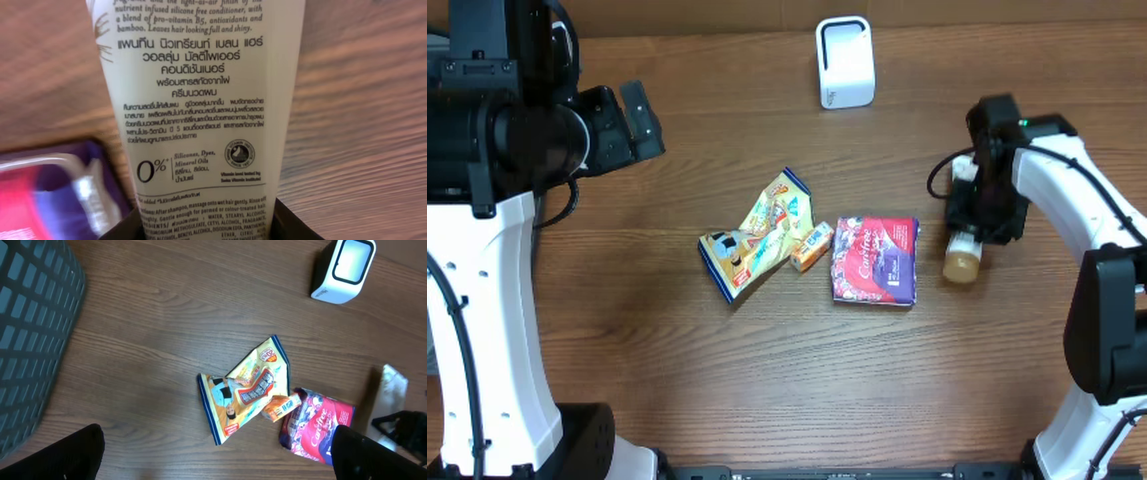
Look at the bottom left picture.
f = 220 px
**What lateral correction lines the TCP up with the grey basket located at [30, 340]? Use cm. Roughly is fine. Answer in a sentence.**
The sideways correction needed to align the end effector with the grey basket located at [30, 340] is 25 cm left.

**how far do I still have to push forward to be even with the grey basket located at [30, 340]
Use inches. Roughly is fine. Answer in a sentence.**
The grey basket located at [30, 340] lies ahead of the gripper tips, along the gripper axis, by 8 in.

